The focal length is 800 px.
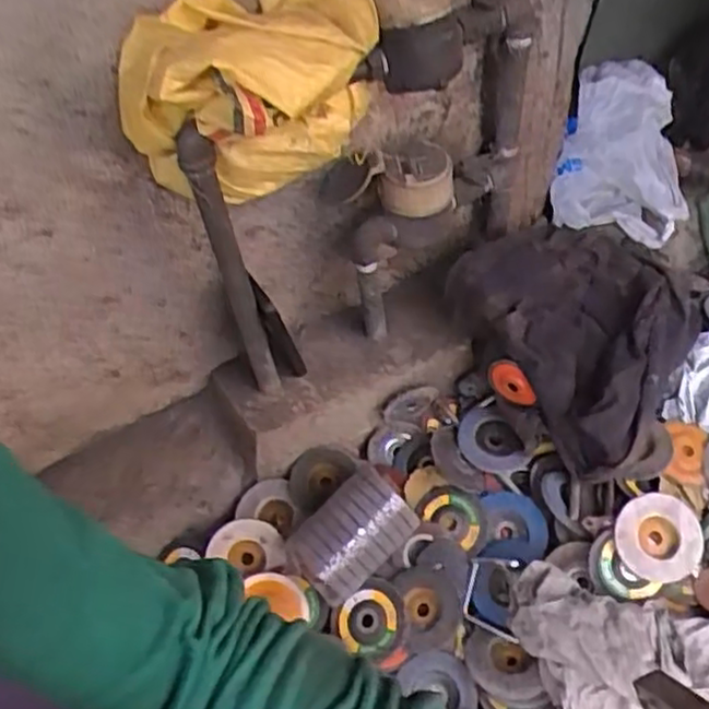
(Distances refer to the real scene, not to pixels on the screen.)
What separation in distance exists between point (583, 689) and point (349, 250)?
1.848 ft

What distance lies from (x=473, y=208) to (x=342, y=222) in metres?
0.21

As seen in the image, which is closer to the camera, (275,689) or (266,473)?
(275,689)

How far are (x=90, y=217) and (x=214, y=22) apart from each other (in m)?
0.26

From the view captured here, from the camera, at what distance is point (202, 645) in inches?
13.82

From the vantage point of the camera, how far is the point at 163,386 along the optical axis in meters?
1.04

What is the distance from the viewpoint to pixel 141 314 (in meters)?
0.95

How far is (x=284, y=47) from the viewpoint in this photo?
675 millimetres

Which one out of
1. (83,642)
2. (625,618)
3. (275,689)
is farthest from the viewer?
(625,618)

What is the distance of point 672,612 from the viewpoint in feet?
2.90

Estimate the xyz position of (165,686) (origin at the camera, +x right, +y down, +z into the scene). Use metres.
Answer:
(-0.078, 0.137, 0.334)

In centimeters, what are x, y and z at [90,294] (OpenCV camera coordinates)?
(-29.2, -6.6, 89.6)

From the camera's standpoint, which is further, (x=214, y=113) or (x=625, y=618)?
(x=625, y=618)

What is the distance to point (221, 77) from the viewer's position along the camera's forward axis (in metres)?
0.65

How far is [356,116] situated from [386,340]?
357 mm

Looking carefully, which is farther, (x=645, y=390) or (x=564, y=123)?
(x=564, y=123)

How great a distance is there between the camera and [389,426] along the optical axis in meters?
1.07

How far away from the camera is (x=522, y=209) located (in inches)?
46.90

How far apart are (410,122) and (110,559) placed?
2.560 feet

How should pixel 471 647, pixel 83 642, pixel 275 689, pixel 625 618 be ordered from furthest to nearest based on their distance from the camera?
pixel 471 647, pixel 625 618, pixel 275 689, pixel 83 642

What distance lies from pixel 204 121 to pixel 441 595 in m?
0.60

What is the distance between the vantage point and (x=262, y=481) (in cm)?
104.9

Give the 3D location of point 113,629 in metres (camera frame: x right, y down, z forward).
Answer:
(-0.096, 0.109, 0.322)
